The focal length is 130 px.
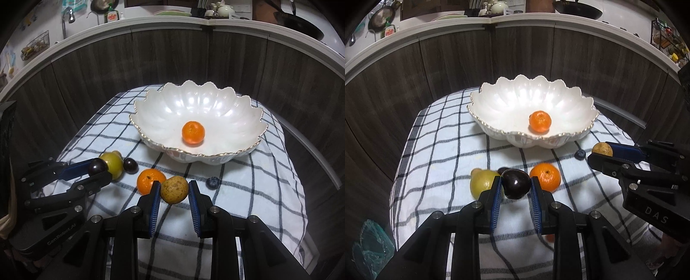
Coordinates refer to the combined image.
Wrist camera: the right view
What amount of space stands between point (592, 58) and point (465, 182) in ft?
2.17

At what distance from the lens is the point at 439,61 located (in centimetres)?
42.4

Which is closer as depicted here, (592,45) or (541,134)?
(541,134)

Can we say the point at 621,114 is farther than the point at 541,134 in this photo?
Yes

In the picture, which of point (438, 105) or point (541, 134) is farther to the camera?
point (438, 105)

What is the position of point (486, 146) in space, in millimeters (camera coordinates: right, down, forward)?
(-57, 0, 256)

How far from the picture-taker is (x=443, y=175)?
0.20 m

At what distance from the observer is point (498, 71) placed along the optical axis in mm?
733

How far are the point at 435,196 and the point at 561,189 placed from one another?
7.99 inches

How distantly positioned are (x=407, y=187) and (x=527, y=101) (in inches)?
14.46

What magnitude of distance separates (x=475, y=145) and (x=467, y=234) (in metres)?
0.22

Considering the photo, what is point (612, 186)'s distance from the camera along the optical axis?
0.18m

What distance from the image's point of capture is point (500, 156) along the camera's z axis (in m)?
0.24

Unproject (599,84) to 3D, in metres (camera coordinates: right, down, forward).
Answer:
(0.399, -0.297, 0.485)

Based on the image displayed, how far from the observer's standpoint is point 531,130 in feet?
0.91

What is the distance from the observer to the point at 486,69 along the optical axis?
703mm

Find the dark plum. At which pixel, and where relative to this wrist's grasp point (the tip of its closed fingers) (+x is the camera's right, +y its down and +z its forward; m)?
(516, 183), offset (0.000, -0.004, -0.023)

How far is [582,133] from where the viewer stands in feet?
0.64
